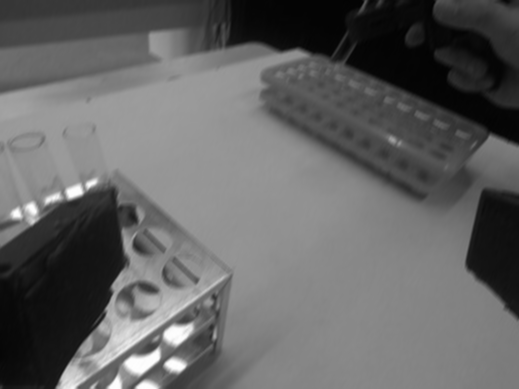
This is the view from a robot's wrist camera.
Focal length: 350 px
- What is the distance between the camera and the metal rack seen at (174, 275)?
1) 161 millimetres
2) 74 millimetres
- 1
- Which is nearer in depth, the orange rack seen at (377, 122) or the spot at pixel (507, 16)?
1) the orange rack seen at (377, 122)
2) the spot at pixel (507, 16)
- 2
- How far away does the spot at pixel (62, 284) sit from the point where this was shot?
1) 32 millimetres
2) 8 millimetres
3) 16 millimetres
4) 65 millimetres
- 4
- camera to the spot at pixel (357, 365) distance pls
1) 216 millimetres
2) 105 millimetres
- 1
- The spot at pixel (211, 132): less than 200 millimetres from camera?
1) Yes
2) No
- 2
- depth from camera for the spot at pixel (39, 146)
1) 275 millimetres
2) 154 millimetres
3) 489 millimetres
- 2
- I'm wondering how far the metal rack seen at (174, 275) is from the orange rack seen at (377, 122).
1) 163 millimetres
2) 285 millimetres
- 2
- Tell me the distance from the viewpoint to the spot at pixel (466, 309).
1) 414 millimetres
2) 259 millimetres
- 2
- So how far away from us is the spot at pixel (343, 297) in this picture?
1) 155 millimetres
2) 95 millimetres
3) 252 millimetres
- 3
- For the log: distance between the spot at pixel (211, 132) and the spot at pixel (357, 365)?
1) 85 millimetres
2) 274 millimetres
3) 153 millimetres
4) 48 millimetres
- 2
